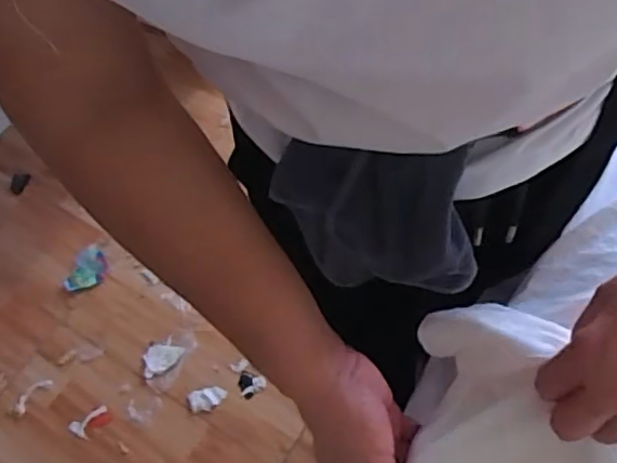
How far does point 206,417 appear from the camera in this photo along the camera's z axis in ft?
4.042

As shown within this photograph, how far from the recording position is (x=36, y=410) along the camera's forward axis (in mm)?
1278

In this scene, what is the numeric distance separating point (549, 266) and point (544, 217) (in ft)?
0.206

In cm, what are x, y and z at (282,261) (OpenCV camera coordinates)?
(-1.7, 1.9, 40.7)

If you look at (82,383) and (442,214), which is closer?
(442,214)

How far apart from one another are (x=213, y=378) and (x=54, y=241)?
533mm

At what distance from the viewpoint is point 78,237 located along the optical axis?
4.887ft

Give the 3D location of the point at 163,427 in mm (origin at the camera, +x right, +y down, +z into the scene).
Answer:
(-281, 380, 1220)

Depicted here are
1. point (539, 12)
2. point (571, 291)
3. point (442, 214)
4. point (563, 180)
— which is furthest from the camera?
point (571, 291)

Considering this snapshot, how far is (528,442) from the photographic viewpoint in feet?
1.334

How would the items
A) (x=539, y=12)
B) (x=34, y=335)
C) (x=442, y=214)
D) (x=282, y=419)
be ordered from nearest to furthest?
1. (x=539, y=12)
2. (x=442, y=214)
3. (x=282, y=419)
4. (x=34, y=335)

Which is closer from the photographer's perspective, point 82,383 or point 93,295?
point 82,383

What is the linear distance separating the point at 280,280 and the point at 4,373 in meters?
1.160

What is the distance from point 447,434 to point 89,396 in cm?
102.6

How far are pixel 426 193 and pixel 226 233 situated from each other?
12.1 cm

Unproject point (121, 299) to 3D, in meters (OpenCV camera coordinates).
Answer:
(-0.407, 0.147, 1.369)

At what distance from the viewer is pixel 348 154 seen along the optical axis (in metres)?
0.380

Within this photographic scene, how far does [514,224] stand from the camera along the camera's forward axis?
0.493m

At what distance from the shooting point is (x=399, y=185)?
0.372 m

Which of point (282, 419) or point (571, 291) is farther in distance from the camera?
point (282, 419)

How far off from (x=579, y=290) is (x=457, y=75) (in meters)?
0.314

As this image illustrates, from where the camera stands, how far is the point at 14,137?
5.686 ft

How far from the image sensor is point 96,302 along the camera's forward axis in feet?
4.657
